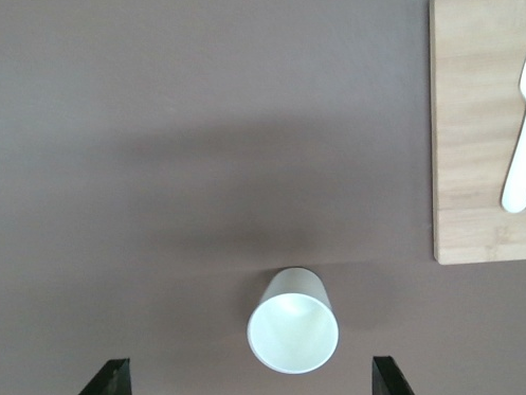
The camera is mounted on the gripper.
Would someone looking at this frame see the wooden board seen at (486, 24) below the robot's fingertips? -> No
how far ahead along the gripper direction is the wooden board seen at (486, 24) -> 190 millimeters
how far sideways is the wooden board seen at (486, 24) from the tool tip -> Right by 182 millimeters
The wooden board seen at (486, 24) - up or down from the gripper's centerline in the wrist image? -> Up
